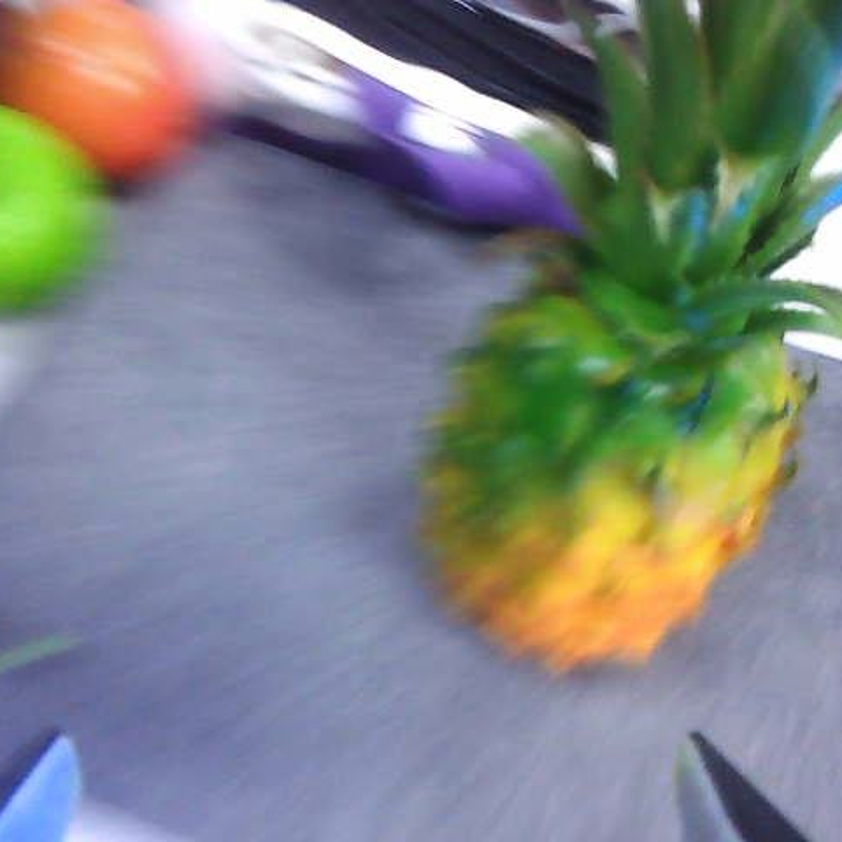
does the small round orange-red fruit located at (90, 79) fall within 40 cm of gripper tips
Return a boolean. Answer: True
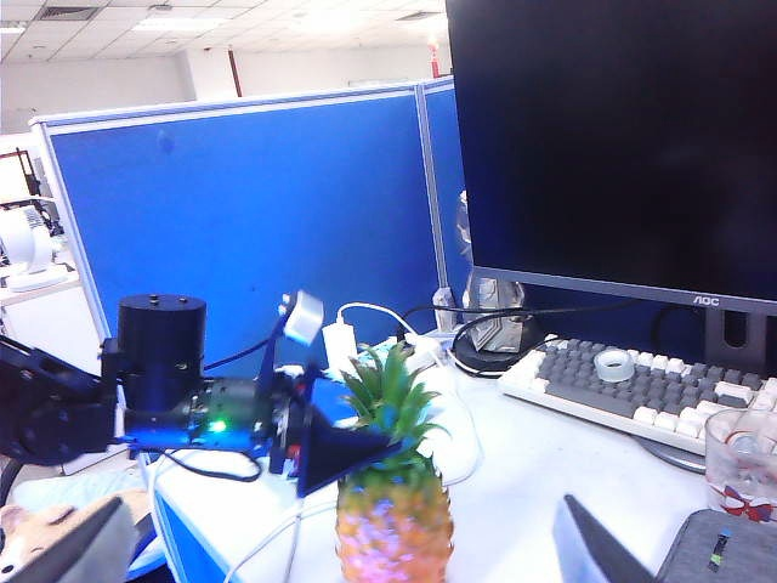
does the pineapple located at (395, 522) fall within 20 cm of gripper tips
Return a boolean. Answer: False
